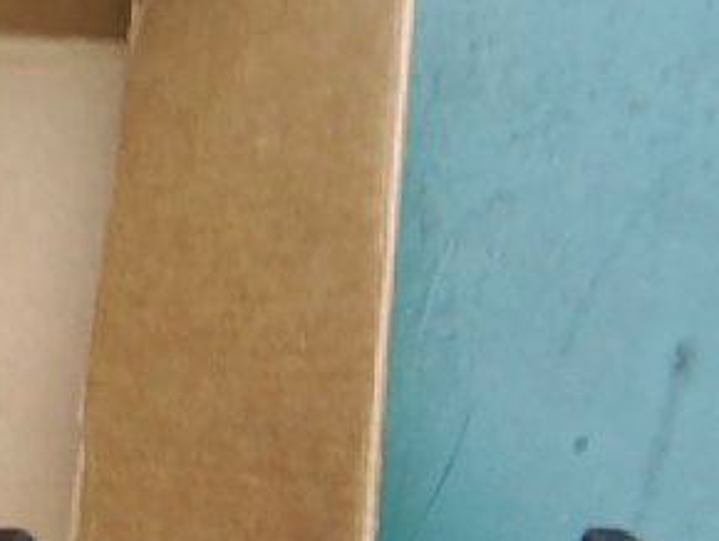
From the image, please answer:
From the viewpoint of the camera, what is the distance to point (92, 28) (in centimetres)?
34.6

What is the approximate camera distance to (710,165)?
0.360m

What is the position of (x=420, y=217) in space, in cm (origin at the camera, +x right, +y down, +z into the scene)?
(1.7, -1.5, 35.6)

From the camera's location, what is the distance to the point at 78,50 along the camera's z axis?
354 millimetres

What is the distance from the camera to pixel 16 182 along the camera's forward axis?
1.138 feet

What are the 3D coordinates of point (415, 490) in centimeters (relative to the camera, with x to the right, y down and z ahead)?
(1.5, 6.1, 33.9)

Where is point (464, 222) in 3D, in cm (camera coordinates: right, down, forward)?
(3.0, -1.4, 35.6)

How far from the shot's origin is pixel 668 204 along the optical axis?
0.357 m

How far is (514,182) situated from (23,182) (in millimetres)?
142

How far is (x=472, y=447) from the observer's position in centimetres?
34.1

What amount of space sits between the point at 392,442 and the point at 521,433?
0.117 feet

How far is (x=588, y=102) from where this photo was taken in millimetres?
364

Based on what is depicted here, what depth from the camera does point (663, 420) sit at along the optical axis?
343 mm

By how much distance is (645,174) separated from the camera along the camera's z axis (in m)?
0.359
